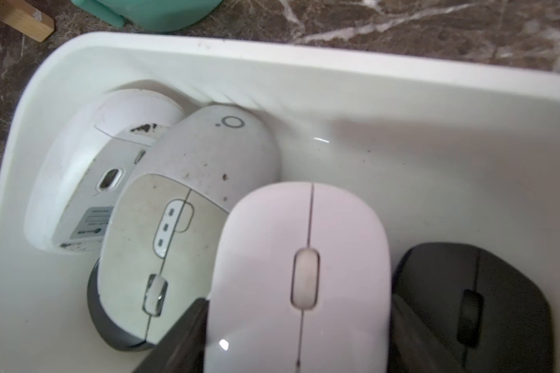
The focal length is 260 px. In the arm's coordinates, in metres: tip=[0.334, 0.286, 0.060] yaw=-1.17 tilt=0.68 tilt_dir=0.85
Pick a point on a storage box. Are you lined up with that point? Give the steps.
Storage box: at (327, 61)
Going straight down, the gripper lands at: (294, 313)
Gap right in the image ≈ 0.017 m
Gap up in the image ≈ 0.076 m
Image right, in the arm's axes = (cos(yaw), sin(yaw)) = (cos(-1.17), sin(-1.17)) = (0.390, -0.921)
Image up, in the arm's axes = (-sin(yaw), cos(yaw)) = (0.921, 0.390)
Move = gap right × image right + gap up × image up = 0.017 × (0.390, -0.921) + 0.076 × (0.921, 0.390) = (0.077, 0.014) m
Goal = tip + move = (0.334, 0.286) + (0.077, 0.014) = (0.411, 0.300) m
Distance to move = √(0.077² + 0.014²) = 0.078 m
Lined up (within 0.02 m)? 0.078 ≥ 0.02, so no
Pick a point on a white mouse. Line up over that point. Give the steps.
White mouse: at (303, 253)
Going straight down, the gripper lands at: (294, 313)
Gap right in the image ≈ 0.008 m
Gap up in the image ≈ 0.023 m
Image right, in the arm's axes = (cos(yaw), sin(yaw)) = (cos(-1.17), sin(-1.17)) = (0.390, -0.921)
Image up, in the arm's axes = (-sin(yaw), cos(yaw)) = (0.921, 0.390)
Move = gap right × image right + gap up × image up = 0.008 × (0.390, -0.921) + 0.023 × (0.921, 0.390) = (0.024, 0.002) m
Goal = tip + move = (0.334, 0.286) + (0.024, 0.002) = (0.358, 0.288) m
Distance to move = √(0.024² + 0.002²) = 0.024 m
Lined up to begin with (within 0.02 m)? 0.024 ≥ 0.02, so no
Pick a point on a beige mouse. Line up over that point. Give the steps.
Beige mouse: at (181, 221)
Going straight down, the gripper lands at: (294, 313)
Gap right in the image ≈ -0.046 m
Gap up in the image ≈ 0.030 m
Image right, in the arm's axes = (cos(yaw), sin(yaw)) = (cos(-1.17), sin(-1.17)) = (0.390, -0.921)
Image up, in the arm's axes = (-sin(yaw), cos(yaw)) = (0.921, 0.390)
Move = gap right × image right + gap up × image up = -0.046 × (0.390, -0.921) + 0.030 × (0.921, 0.390) = (0.010, 0.054) m
Goal = tip + move = (0.334, 0.286) + (0.010, 0.054) = (0.344, 0.340) m
Distance to move = √(0.010² + 0.054²) = 0.055 m
Lined up to begin with (within 0.02 m)? 0.055 ≥ 0.02, so no
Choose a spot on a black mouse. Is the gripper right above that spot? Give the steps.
Black mouse: at (477, 302)
Going straight down, the gripper lands at: (294, 313)
Gap right in the image ≈ 0.062 m
Gap up in the image ≈ 0.004 m
Image right, in the arm's axes = (cos(yaw), sin(yaw)) = (cos(-1.17), sin(-1.17)) = (0.390, -0.921)
Image up, in the arm's axes = (-sin(yaw), cos(yaw)) = (0.921, 0.390)
Move = gap right × image right + gap up × image up = 0.062 × (0.390, -0.921) + 0.004 × (0.921, 0.390) = (0.028, -0.056) m
Goal = tip + move = (0.334, 0.286) + (0.028, -0.056) = (0.362, 0.230) m
Distance to move = √(0.028² + (-0.056)²) = 0.063 m
Lined up (within 0.02 m)? 0.063 ≥ 0.02, so no
